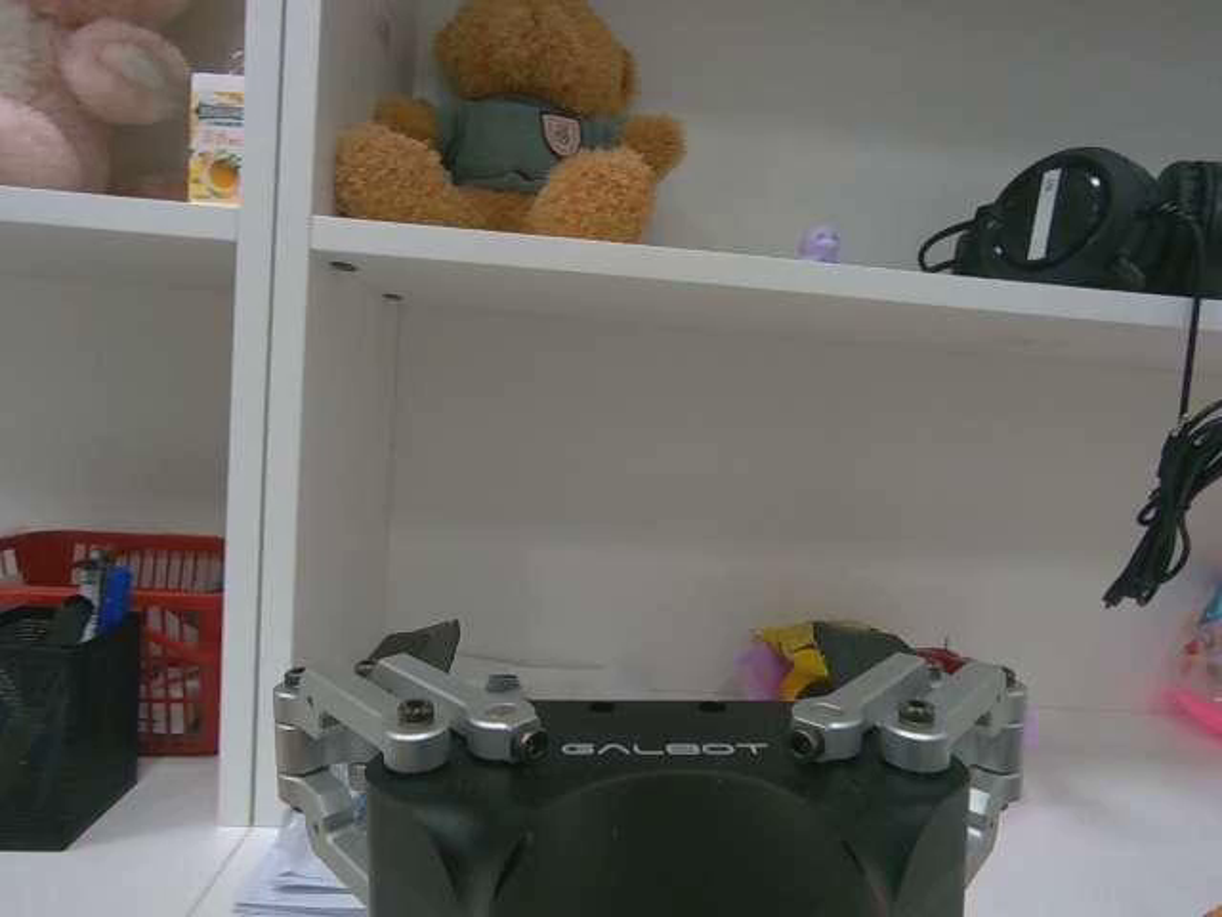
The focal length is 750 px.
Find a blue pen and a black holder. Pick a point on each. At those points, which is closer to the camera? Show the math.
Blue pen: at (111, 589), depth ≈ 42.4 cm
Black holder: at (67, 736), depth ≈ 38.5 cm
Compare the depths: 38.5 < 42.4
Closer to the camera: black holder
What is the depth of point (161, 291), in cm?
61.9
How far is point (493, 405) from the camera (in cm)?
64.6
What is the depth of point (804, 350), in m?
0.66
